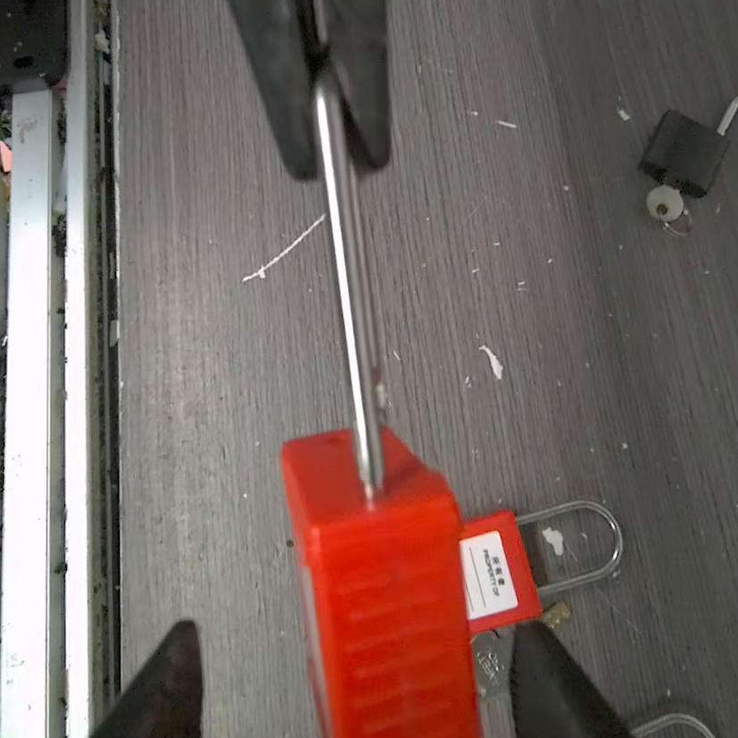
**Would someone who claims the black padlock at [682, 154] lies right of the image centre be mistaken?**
No

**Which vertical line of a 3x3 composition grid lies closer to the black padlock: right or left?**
Right

